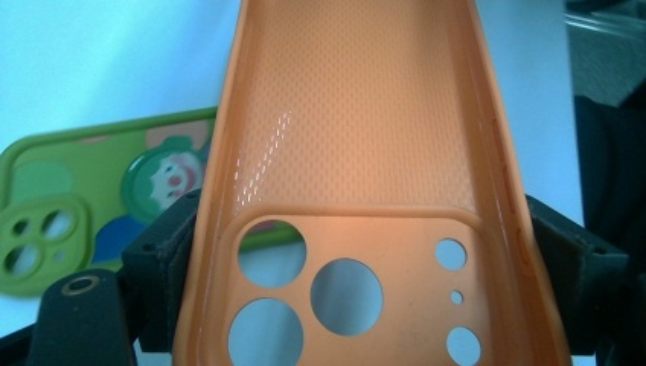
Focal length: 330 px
the point at (393, 316) distance from lens: 0.072 metres
the orange phone case at pixel (358, 153) distance from lens: 0.094 metres
the point at (258, 197) distance from lens: 0.085 metres
the point at (486, 98) distance from lens: 0.098 metres
the point at (197, 221) distance from lens: 0.074 metres
the point at (278, 23) distance from lens: 0.126 metres
the point at (320, 343) camera distance: 0.068 metres
depth reading for the point at (390, 138): 0.097 metres
